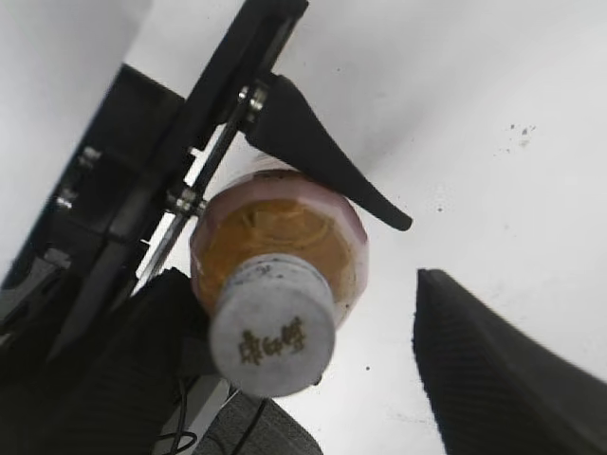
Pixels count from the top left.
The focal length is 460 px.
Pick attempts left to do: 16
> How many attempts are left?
16 attempts
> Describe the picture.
A bottle of orange-brown drink with a white cap is seen from above by a black gripper, over a pale surface.
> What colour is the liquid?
The liquid is orange-brown.
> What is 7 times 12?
84
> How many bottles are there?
There is one bottle.
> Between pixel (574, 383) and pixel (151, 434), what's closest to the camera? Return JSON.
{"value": "pixel (574, 383)"}
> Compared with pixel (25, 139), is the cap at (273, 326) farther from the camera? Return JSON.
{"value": true}
